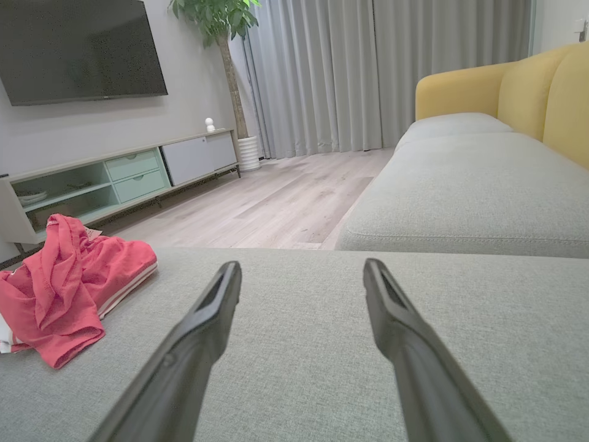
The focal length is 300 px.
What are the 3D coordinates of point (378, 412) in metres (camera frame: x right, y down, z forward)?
(0.056, 0.128, 0.191)

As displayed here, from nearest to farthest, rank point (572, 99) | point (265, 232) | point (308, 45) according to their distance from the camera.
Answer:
1. point (572, 99)
2. point (265, 232)
3. point (308, 45)

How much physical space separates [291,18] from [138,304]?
3.952 meters

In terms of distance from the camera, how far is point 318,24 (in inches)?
135.16

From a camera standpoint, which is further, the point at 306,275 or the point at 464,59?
the point at 464,59

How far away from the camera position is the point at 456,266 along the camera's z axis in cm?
35.9

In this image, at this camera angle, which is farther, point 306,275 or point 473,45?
point 473,45

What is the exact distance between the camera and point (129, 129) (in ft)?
8.212

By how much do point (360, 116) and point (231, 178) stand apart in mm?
1644

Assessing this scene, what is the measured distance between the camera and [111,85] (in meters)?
2.282

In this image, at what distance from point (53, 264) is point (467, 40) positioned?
367.3 cm

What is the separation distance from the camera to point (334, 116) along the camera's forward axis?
3703 mm

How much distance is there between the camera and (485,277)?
321mm

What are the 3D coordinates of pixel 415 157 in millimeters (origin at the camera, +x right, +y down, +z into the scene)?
(409, -215, 1038)

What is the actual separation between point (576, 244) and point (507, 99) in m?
1.912

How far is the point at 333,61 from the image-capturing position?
3488mm

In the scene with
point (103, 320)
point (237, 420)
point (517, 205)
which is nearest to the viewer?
point (237, 420)

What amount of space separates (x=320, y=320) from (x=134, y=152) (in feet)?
7.391

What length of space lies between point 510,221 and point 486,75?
2.268 m

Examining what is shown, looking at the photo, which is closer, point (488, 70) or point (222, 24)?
point (488, 70)

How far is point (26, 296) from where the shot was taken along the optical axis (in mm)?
337

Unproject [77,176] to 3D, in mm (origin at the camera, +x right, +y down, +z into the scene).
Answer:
(-1442, -295, 2022)

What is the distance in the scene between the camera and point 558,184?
603 millimetres
